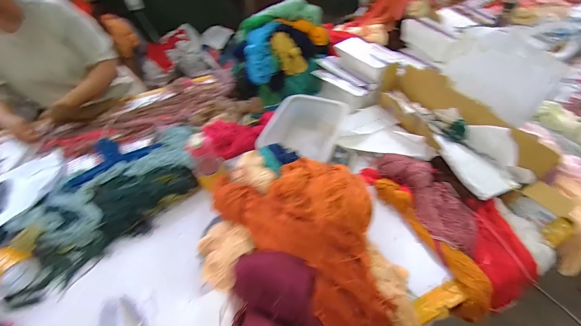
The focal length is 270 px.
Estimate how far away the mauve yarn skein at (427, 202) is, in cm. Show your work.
Opposite edges: (386, 154), (472, 254)
True span ≈ 35.1 cm
Apparent span = √((472 − 386)² + (254 − 154)²) = 132 px
Distance = focal length × true span / apparent span = 270 × 35.1 / 132 = 71.8 cm
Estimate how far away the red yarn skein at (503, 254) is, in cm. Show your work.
Opposite edges: (472, 200), (511, 303)
True span ≈ 25.8 cm
Apparent span = √((511 − 472)² + (303 − 200)²) = 110 px
Distance = focal length × true span / apparent span = 270 × 25.8 / 110 = 63.3 cm
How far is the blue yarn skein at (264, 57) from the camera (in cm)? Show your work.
Opposite edges: (262, 25), (260, 85)
True span ≈ 21.7 cm
Apparent span = √((262 − 260)² + (85 − 25)²) = 60 px
Distance = focal length × true span / apparent span = 270 × 21.7 / 60 = 97.7 cm
